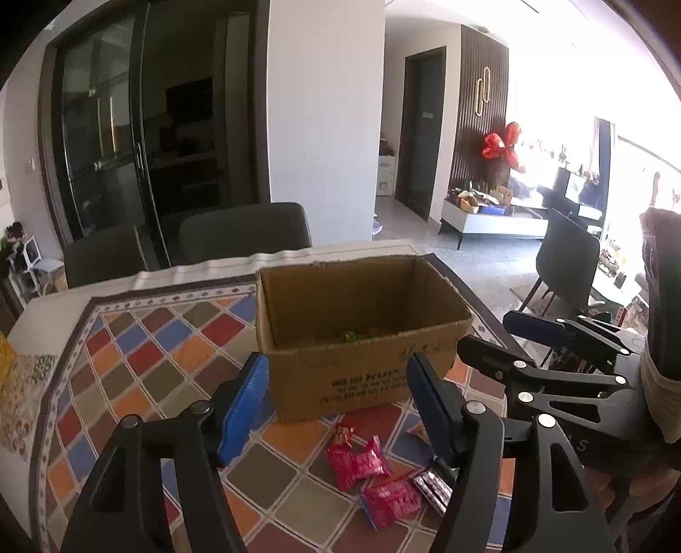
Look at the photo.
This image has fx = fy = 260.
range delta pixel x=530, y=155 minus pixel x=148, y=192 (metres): 1.01
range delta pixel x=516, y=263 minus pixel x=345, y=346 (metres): 1.95
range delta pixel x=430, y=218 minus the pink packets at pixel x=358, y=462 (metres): 2.53
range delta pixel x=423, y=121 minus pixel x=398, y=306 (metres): 2.24
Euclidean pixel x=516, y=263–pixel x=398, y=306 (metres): 2.46
